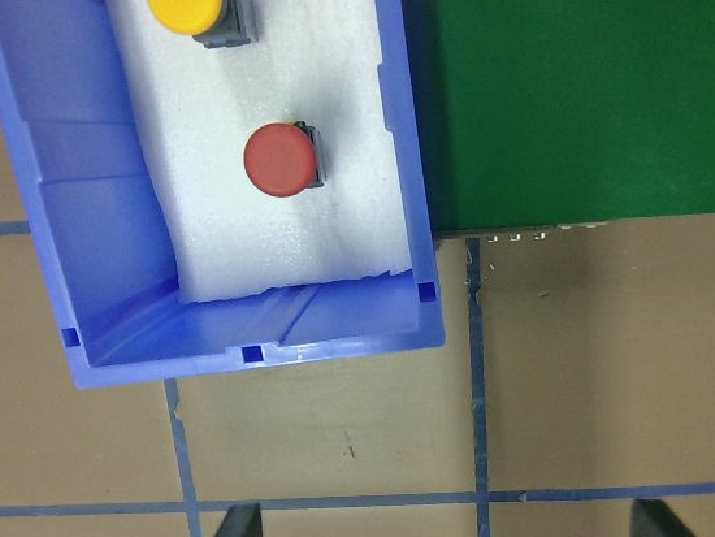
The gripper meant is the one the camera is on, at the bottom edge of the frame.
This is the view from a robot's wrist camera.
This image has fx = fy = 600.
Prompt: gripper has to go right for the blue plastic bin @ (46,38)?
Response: Nope

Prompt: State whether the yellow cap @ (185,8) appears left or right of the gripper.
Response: Left

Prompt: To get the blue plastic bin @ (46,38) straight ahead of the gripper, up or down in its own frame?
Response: Up

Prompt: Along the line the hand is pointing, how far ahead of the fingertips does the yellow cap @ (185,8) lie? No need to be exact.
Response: 0.16m

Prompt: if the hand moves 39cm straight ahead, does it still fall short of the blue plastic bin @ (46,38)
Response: Nope

